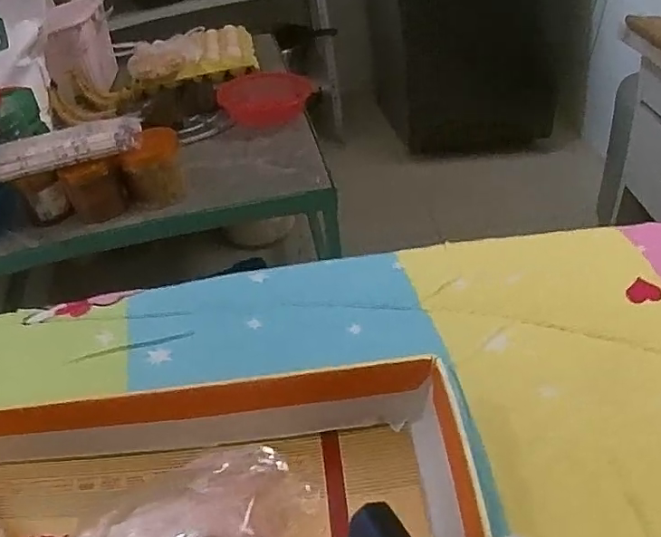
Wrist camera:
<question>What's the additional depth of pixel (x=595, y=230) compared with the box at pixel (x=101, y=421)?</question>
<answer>Depth difference is 10.7 centimeters.</answer>
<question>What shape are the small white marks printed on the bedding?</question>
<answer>Five-pointed stars</answer>
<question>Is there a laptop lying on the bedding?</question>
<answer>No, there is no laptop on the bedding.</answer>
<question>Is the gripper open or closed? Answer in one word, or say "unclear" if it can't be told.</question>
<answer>Unclear</answer>
